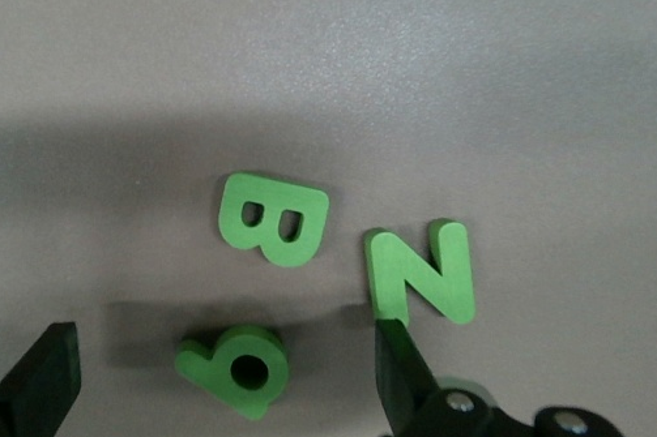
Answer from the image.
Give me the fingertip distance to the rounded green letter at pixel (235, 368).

~12 millimetres.

